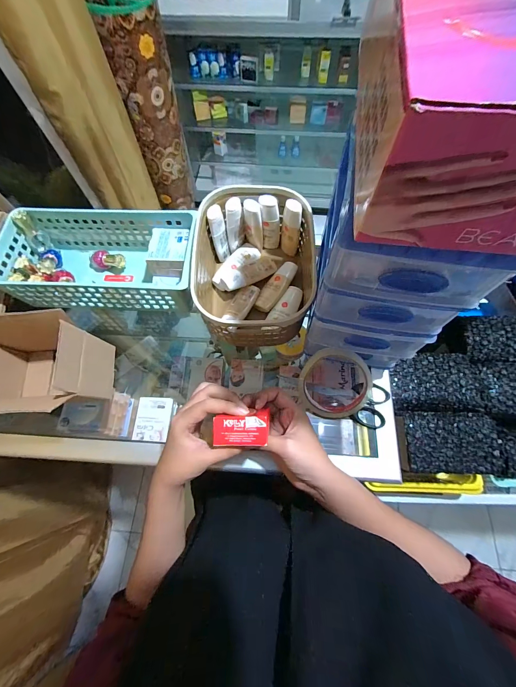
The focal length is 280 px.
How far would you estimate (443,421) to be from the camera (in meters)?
0.44

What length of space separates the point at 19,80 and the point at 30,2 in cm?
15.5

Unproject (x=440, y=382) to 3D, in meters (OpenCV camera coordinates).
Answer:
(0.303, 0.065, 0.466)

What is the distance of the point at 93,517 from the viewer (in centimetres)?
106.5

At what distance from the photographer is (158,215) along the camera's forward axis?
16.99 inches

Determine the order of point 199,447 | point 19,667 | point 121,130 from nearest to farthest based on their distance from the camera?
point 199,447
point 19,667
point 121,130

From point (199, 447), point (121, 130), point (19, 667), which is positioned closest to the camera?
point (199, 447)

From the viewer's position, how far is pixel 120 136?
1.00 metres

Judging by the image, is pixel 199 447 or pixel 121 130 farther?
pixel 121 130

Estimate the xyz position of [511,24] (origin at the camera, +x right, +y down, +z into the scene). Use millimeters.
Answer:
(100, -125, 110)

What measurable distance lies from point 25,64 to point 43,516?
1.18m

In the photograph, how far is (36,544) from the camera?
807 mm

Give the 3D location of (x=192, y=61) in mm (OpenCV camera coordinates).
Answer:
(-287, -1243, 1233)

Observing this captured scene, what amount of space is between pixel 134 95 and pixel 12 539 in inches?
57.36

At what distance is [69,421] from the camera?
1.674 ft

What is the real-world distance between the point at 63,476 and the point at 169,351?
0.54 metres

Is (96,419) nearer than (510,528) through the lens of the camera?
Yes

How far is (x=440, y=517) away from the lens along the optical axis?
1124 mm

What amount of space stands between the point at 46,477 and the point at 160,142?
131.1cm

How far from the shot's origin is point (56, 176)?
1.29 meters

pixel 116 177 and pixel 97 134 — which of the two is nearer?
pixel 97 134

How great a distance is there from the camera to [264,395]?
0.34m

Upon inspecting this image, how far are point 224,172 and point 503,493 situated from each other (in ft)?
5.99
